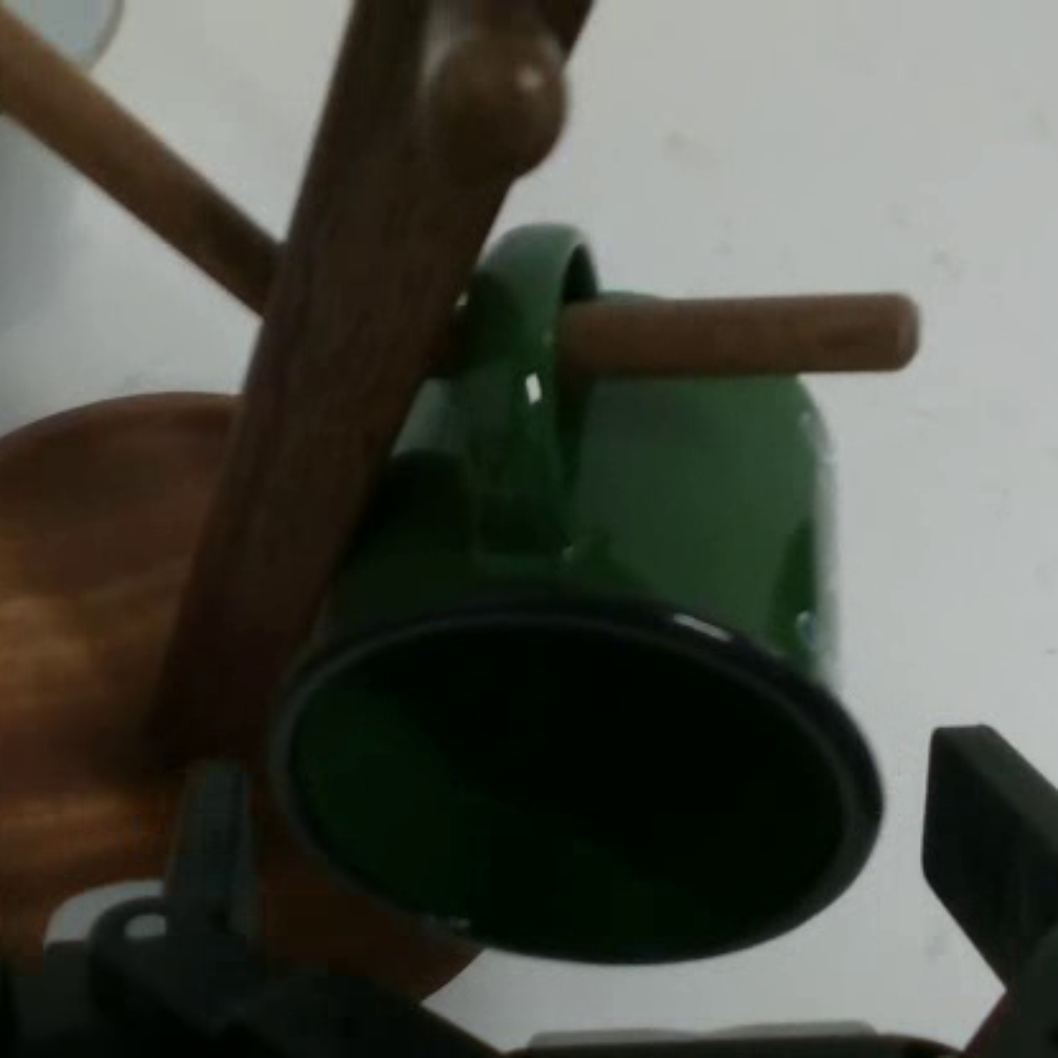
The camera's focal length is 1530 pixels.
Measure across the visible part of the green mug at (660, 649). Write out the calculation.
Real size ≈ 7.4 cm
Endpoints: (368, 514), (866, 745)
Size in the image = sqrt((866 - 368)^2 + (745 - 514)^2) = 549 px
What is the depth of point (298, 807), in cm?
23.5
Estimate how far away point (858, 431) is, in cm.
39.3
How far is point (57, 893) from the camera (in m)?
0.277
